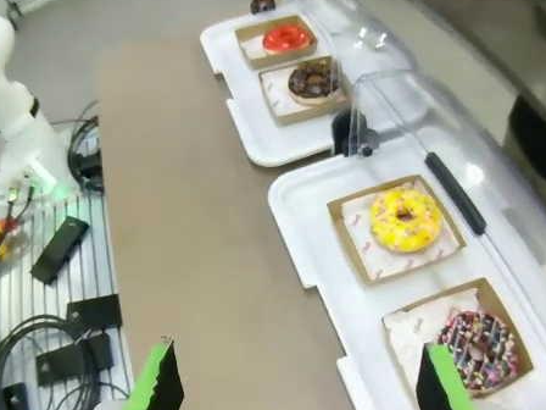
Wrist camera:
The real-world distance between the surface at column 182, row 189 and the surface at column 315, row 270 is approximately 256 mm.
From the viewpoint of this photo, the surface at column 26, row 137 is 831 mm away.
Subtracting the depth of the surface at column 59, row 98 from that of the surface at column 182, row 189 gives -1855 mm.
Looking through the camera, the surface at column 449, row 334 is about 448 mm away.
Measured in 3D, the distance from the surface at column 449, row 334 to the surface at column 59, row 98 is 2733 mm.
